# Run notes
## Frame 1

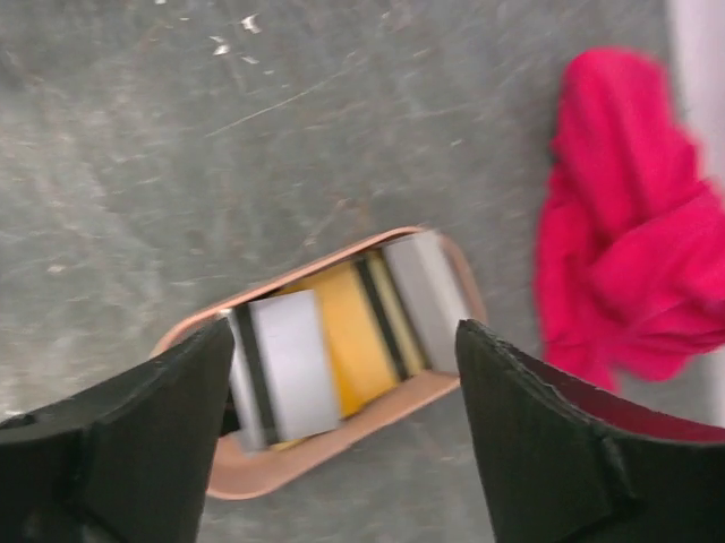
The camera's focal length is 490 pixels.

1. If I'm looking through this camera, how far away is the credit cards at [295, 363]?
28.7 centimeters
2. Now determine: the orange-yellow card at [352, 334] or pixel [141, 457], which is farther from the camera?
the orange-yellow card at [352, 334]
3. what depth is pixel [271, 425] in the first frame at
28.7 centimeters
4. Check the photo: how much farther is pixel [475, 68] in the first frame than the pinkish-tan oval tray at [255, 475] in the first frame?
8.2 centimeters
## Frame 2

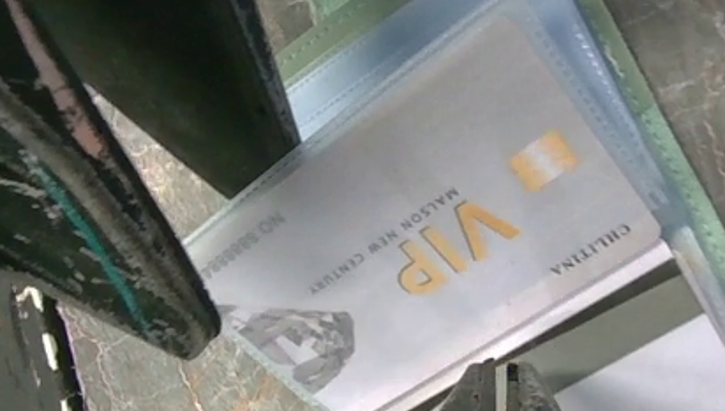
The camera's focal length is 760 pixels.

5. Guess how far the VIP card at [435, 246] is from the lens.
16.5 centimeters
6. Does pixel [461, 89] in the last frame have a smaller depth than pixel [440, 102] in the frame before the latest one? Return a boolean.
true
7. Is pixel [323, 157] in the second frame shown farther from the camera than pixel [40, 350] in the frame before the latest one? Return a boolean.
false
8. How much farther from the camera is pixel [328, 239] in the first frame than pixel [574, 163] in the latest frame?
15.9 centimeters
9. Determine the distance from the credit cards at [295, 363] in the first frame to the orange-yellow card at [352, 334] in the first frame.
3.9 centimeters
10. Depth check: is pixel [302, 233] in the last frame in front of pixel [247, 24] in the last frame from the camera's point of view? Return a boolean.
false
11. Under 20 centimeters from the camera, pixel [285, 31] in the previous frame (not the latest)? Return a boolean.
false
